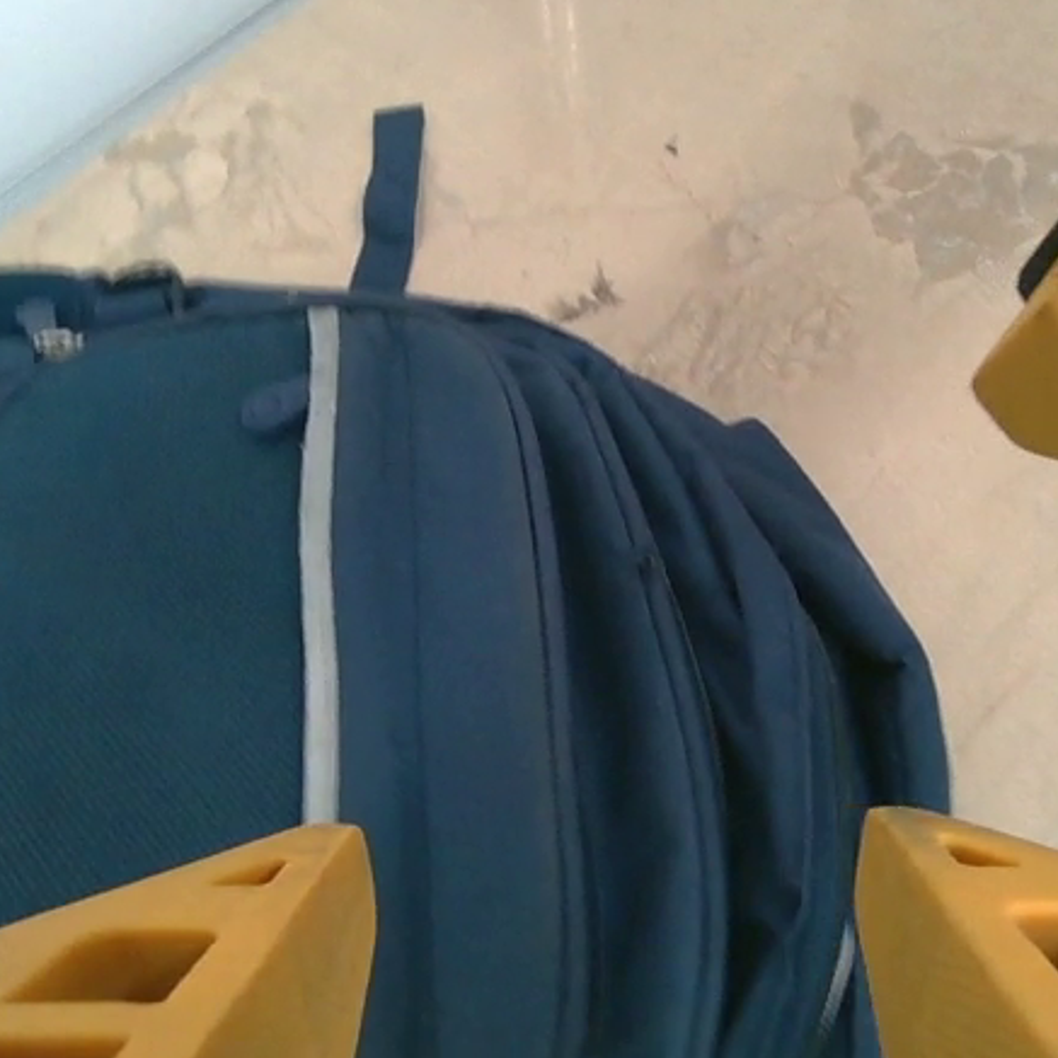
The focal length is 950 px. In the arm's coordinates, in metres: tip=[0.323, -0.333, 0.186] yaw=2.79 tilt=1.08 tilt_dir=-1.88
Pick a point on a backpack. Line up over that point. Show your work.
Backpack: pixel (369, 555)
Spot straight below the gripper: (672, 1029)
Error right in the picture ≈ -0.070 m
Error up in the picture ≈ 0.103 m
Picture right, in the arm's axes = (cos(yaw), sin(yaw)) = (cos(2.79), sin(2.79)) = (-0.939, 0.344)
Picture up, in the arm's axes = (-sin(yaw), cos(yaw)) = (-0.344, -0.939)
Move = error right × picture right + error up × picture up = -0.070 × (-0.939, 0.344) + 0.103 × (-0.344, -0.939) = (0.030, -0.121) m
Goal = tip + move = (0.323, -0.333) + (0.030, -0.121) = (0.353, -0.454) m
Length of the move = √(0.030² + (-0.121)²) = 0.125 m
Lined up already (within 0.02 m)? 0.125 ≥ 0.02, so no
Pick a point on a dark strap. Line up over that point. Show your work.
Dark strap: pixel (391, 214)
Spot straight below the gripper: (672, 1029)
Error right in the picture ≈ -0.112 m
Error up in the picture ≈ 0.322 m
Picture right, in the arm's axes = (cos(yaw), sin(yaw)) = (cos(2.79), sin(2.79)) = (-0.939, 0.344)
Picture up, in the arm's axes = (-sin(yaw), cos(yaw)) = (-0.344, -0.939)
Move = error right × picture right + error up × picture up = -0.112 × (-0.939, 0.344) + 0.322 × (-0.344, -0.939) = (-0.006, -0.341) m
Goal = tip + move = (0.323, -0.333) + (-0.006, -0.341) = (0.317, -0.674) m
Length of the move = √((-0.006)² + (-0.341)²) = 0.341 m
Lined up already (within 0.02 m)? 0.341 ≥ 0.02, so no
